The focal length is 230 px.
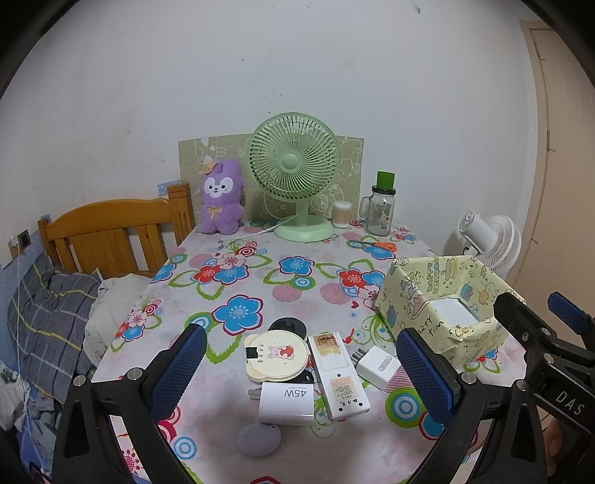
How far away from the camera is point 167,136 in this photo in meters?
0.57

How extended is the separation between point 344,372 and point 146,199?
31.70 inches

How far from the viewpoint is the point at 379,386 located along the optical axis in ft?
0.77

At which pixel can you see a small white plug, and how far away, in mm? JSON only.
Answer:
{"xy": [379, 366], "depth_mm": 241}

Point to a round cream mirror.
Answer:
(275,355)

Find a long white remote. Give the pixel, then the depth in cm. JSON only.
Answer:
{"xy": [338, 376], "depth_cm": 23.7}

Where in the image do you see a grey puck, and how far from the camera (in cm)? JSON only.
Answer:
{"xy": [258, 439], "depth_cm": 17.9}

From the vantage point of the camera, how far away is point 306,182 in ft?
1.61

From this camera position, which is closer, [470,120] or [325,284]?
[325,284]

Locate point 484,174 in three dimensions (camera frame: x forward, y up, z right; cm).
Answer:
(70.3, 37.5, 80.6)

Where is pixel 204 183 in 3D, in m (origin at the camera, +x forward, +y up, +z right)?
(0.612, 0.228, -0.285)

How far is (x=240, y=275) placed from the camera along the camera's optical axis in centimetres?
45.4

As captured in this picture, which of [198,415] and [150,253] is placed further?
[150,253]

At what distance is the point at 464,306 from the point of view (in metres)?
0.35

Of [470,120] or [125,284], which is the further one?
[470,120]

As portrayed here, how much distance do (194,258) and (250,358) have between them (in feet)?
1.16

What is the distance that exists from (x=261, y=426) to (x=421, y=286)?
309 millimetres

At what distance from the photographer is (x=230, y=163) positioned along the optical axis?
62.3cm

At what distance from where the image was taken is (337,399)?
210 millimetres

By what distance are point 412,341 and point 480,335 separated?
0.605 ft

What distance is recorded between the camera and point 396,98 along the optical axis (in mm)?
572
